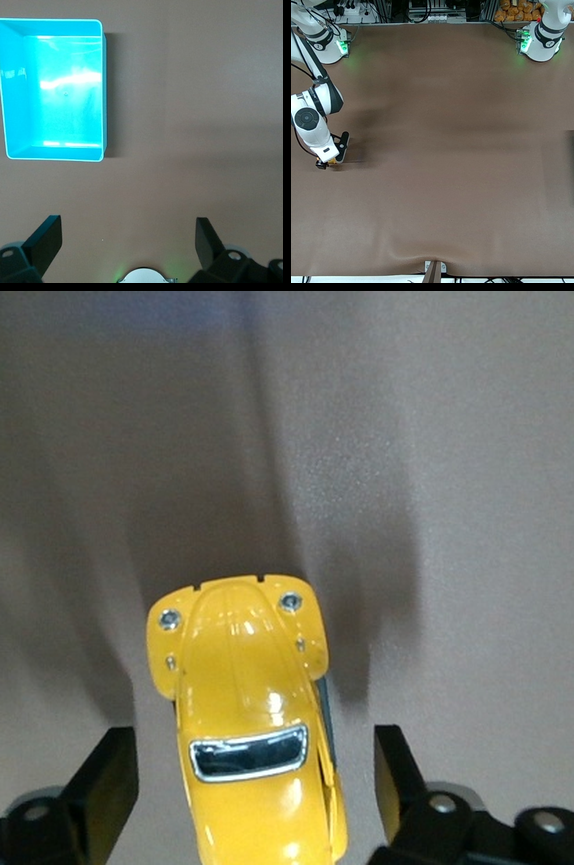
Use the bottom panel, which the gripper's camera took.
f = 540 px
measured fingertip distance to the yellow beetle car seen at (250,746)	2.7 centimetres
